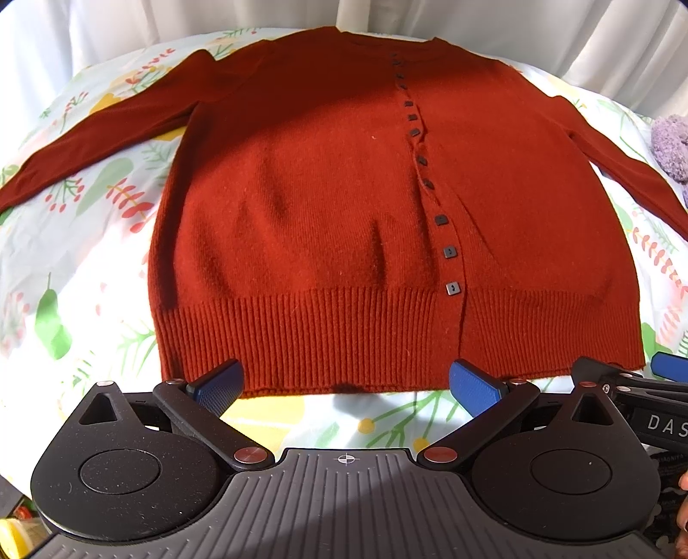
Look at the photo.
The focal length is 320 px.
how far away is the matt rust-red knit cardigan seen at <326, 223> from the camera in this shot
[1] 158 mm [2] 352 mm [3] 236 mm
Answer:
3
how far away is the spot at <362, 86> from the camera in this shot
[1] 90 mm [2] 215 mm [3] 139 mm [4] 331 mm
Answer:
4
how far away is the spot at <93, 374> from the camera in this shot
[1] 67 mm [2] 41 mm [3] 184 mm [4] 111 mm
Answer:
3
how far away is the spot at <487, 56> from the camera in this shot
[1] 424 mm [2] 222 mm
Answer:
1
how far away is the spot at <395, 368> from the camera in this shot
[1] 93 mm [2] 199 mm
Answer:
2
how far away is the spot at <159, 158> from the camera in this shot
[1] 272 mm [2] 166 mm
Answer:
1
